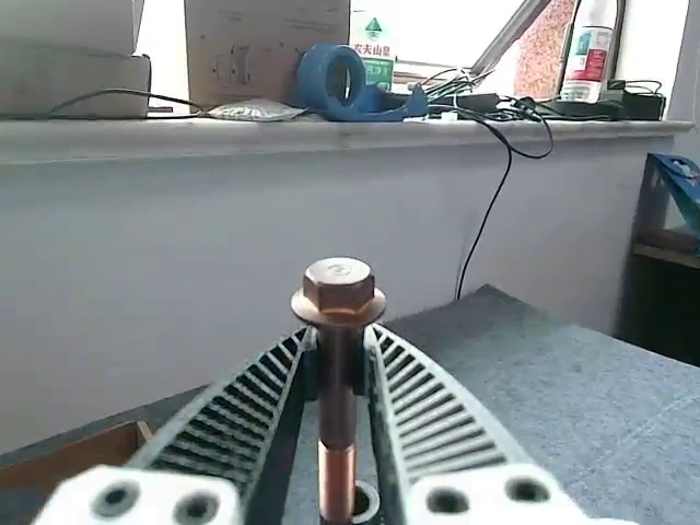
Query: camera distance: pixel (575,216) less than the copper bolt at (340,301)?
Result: no
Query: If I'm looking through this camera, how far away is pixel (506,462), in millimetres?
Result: 81
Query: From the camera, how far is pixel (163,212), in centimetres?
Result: 45.1
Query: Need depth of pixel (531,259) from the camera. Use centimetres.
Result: 88.0
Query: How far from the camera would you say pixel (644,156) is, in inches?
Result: 42.3
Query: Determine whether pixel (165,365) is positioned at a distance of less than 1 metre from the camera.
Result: yes
